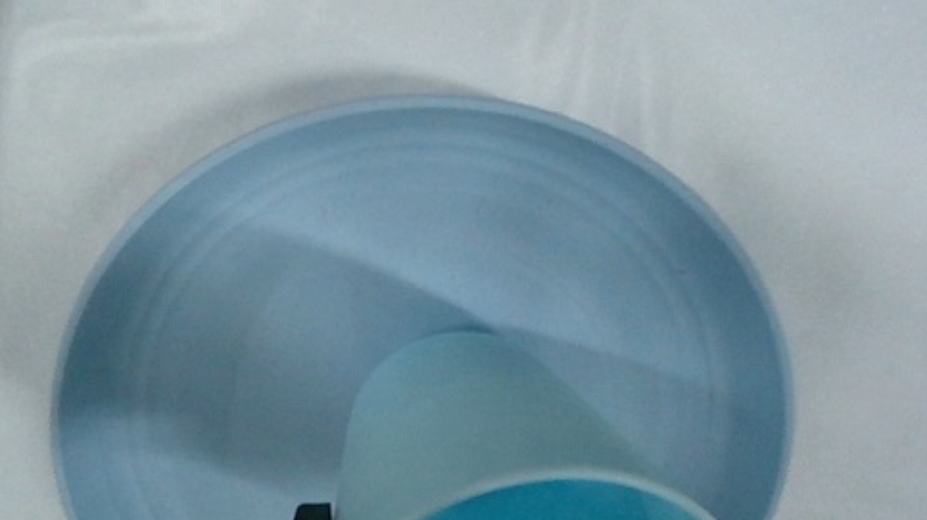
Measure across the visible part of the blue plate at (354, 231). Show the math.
Real size ≈ 19.4 cm
Edge pixels: (57, 389), (765, 300)
Apparent size = √((765 - 57)² + (389 - 300)²) = 714 px
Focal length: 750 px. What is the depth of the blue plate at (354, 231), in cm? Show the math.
Distance from the camera = focal length · real size / apparent size = 750 · 19.4 / 714 = 20.4 cm
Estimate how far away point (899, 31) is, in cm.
18.6
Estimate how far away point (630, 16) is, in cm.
18.3
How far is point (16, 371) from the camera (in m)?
0.214
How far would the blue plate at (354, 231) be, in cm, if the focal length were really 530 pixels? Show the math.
Distance from the camera = focal length · real size / apparent size = 530 · 19.4 / 714 = 14.4 cm
